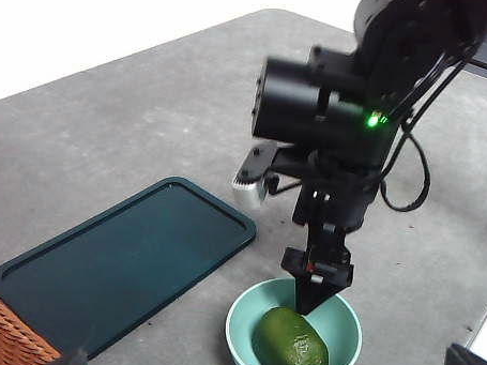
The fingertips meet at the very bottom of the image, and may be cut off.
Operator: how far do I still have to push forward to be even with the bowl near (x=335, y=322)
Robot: 30.9 cm
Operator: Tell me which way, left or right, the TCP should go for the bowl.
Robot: right
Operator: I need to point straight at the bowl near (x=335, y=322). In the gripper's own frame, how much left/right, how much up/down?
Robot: right 6.4 cm and down 16.6 cm
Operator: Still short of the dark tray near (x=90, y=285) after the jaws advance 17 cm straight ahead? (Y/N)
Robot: Y
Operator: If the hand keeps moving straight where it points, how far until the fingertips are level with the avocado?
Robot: 27.2 cm
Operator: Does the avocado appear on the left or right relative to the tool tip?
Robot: right
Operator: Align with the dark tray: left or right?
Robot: left
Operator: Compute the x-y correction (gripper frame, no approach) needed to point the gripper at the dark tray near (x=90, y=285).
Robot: left 19.3 cm and down 15.5 cm
